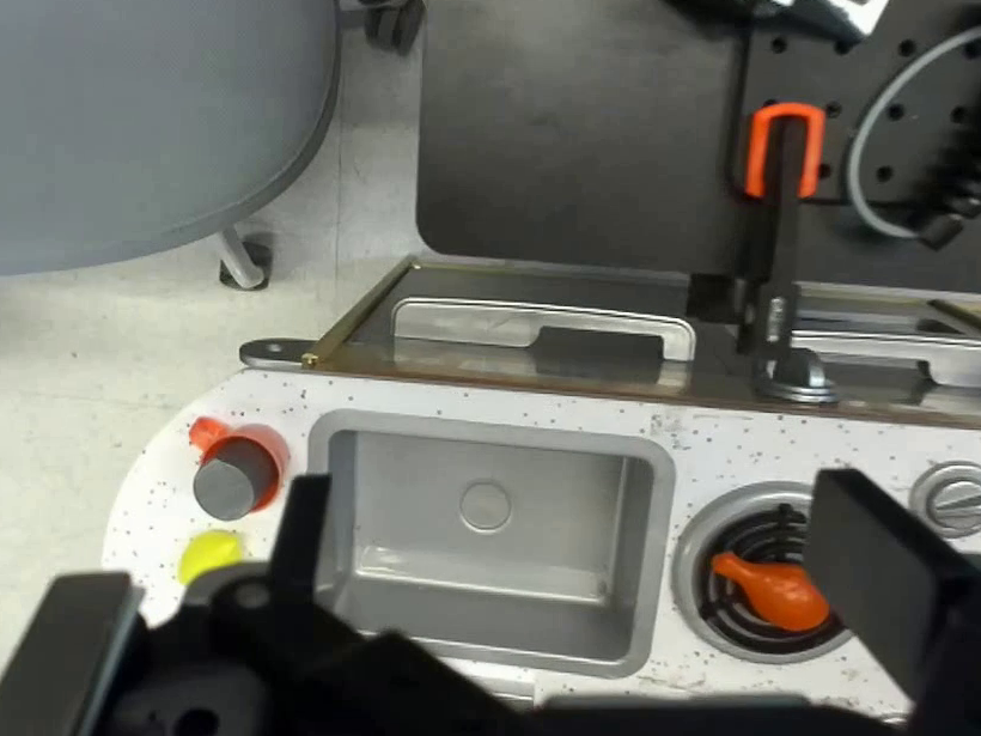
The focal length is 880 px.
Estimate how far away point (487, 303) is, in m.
0.710
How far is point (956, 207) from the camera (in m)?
0.354
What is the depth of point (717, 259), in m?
0.402
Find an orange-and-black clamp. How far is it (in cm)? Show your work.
Location: (787, 123)
Endpoints: (758, 360), (791, 102)
Apparent size = sqrt((791 - 758)^2 + (360 - 102)^2) = 260 px
True size ≈ 10.8 cm
Depth = focal length * true size / apparent size = 880 * 10.8 / 260 = 36.6 cm
